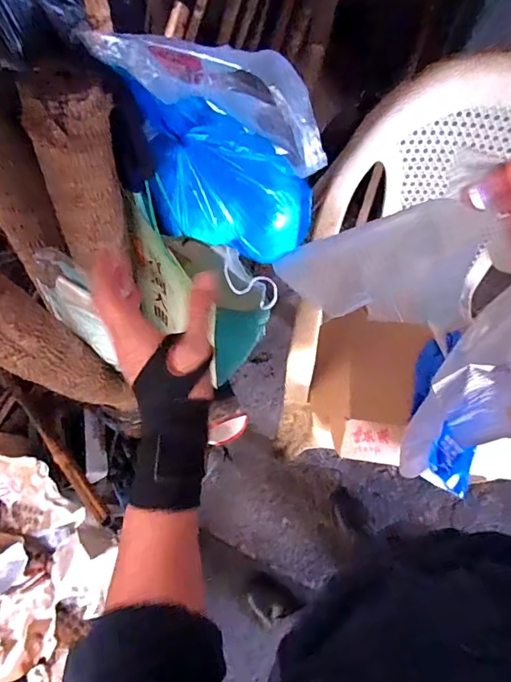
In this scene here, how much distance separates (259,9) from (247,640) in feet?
4.278

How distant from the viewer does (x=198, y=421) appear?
0.362 meters

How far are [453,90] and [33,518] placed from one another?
3.687 feet

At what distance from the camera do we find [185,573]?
331 mm

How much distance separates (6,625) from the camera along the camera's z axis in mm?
850

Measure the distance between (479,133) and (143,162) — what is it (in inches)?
23.76

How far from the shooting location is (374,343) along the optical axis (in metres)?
0.836

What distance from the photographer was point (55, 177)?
425 millimetres

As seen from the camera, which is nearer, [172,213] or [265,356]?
[172,213]

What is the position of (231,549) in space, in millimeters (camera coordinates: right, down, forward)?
(-58, 507, 1152)

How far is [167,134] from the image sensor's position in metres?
0.493

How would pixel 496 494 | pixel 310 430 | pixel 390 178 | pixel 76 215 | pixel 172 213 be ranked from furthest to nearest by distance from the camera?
pixel 496 494 > pixel 310 430 > pixel 390 178 > pixel 172 213 > pixel 76 215

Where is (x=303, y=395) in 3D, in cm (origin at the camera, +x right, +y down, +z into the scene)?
(9.0, 10.3, 89.5)

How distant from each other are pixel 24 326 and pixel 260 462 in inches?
33.88

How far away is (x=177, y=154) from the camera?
0.509 meters

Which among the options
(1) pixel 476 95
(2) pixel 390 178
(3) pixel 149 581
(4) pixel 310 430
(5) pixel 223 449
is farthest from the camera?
(5) pixel 223 449

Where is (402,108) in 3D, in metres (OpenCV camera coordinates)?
(0.236, -0.371, 0.758)

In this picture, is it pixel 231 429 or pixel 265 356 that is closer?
pixel 231 429

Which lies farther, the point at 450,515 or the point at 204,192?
the point at 450,515

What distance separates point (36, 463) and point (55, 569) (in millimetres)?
243

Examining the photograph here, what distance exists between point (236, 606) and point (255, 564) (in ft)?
0.329

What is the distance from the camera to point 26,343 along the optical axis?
1.602 ft

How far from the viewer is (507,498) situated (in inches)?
45.30
